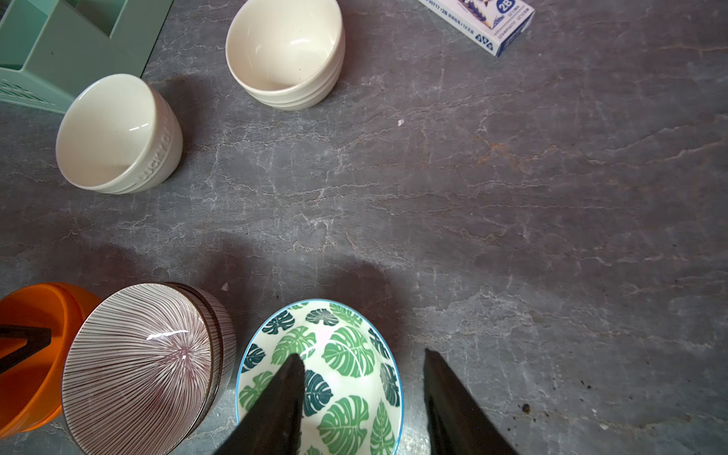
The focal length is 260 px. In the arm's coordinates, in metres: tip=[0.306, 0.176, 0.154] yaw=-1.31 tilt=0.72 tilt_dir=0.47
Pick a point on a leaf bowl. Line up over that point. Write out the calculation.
Leaf bowl: at (352, 418)
Where the gripper would land: (382, 333)
Gap right in the picture ≈ -0.029 m
Gap up in the picture ≈ -0.068 m
Picture right, in the arm's axes = (cos(yaw), sin(yaw)) = (cos(-1.31), sin(-1.31)) = (0.258, -0.966)
Picture up, in the arm's axes = (-sin(yaw), cos(yaw)) = (0.966, 0.258)
Move = gap right × picture right + gap up × picture up = -0.029 × (0.258, -0.966) + (-0.068) × (0.966, 0.258) = (-0.073, 0.010) m
New position = tip + move = (0.306, 0.176) + (-0.073, 0.010) = (0.233, 0.186) m
Distance to move = √((-0.073)² + 0.010²) = 0.074 m
Lined up to begin with (within 0.02 m)? 0.074 ≥ 0.02, so no
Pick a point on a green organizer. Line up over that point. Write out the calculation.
Green organizer: at (66, 41)
Where the gripper would land: (382, 333)
Gap right in the picture ≈ -0.324 m
Gap up in the picture ≈ 0.260 m
Picture right, in the arm's axes = (cos(yaw), sin(yaw)) = (cos(-1.31), sin(-1.31)) = (0.258, -0.966)
Picture up, in the arm's axes = (-sin(yaw), cos(yaw)) = (0.966, 0.258)
Move = gap right × picture right + gap up × picture up = -0.324 × (0.258, -0.966) + 0.260 × (0.966, 0.258) = (0.168, 0.380) m
New position = tip + move = (0.306, 0.176) + (0.168, 0.380) = (0.474, 0.556) m
Distance to move = √(0.168² + 0.380²) = 0.415 m
Lined up to begin with (within 0.02 m)? 0.415 ≥ 0.02, so no
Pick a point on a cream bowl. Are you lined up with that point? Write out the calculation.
Cream bowl: at (120, 131)
Where the gripper would land: (382, 333)
Gap right in the picture ≈ -0.301 m
Gap up in the picture ≈ 0.190 m
Picture right, in the arm's axes = (cos(yaw), sin(yaw)) = (cos(-1.31), sin(-1.31)) = (0.258, -0.966)
Picture up, in the arm's axes = (-sin(yaw), cos(yaw)) = (0.966, 0.258)
Move = gap right × picture right + gap up × picture up = -0.301 × (0.258, -0.966) + 0.190 × (0.966, 0.258) = (0.106, 0.340) m
New position = tip + move = (0.306, 0.176) + (0.106, 0.340) = (0.412, 0.516) m
Distance to move = √(0.106² + 0.340²) = 0.356 m
Lined up (within 0.02 m)? 0.356 ≥ 0.02, so no
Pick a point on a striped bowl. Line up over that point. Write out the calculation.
Striped bowl: at (150, 359)
Where the gripper would land: (382, 333)
Gap right in the picture ≈ -0.204 m
Gap up in the picture ≈ -0.029 m
Picture right, in the arm's axes = (cos(yaw), sin(yaw)) = (cos(-1.31), sin(-1.31)) = (0.258, -0.966)
Picture up, in the arm's axes = (-sin(yaw), cos(yaw)) = (0.966, 0.258)
Move = gap right × picture right + gap up × picture up = -0.204 × (0.258, -0.966) + (-0.029) × (0.966, 0.258) = (-0.081, 0.190) m
New position = tip + move = (0.306, 0.176) + (-0.081, 0.190) = (0.225, 0.366) m
Distance to move = √((-0.081)² + 0.190²) = 0.207 m
Lined up to begin with (within 0.02 m)? 0.207 ≥ 0.02, so no
